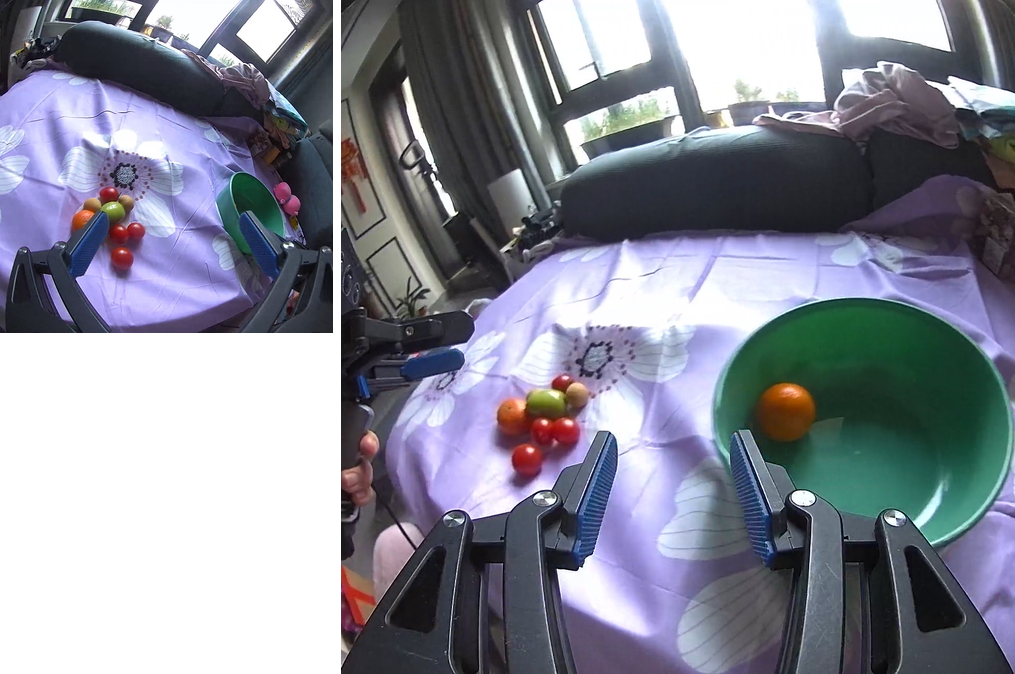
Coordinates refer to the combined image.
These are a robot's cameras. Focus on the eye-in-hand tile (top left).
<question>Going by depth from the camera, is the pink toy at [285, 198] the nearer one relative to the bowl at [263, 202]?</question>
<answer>nope</answer>
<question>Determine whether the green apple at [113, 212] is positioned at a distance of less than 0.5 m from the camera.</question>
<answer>yep</answer>
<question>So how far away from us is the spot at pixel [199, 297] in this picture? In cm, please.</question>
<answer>about 17.0 cm</answer>
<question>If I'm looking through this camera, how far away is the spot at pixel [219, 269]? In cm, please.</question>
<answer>about 21.5 cm</answer>
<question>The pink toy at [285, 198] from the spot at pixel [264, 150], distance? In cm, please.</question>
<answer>about 25.2 cm</answer>
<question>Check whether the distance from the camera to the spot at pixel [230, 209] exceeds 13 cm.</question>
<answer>yep</answer>
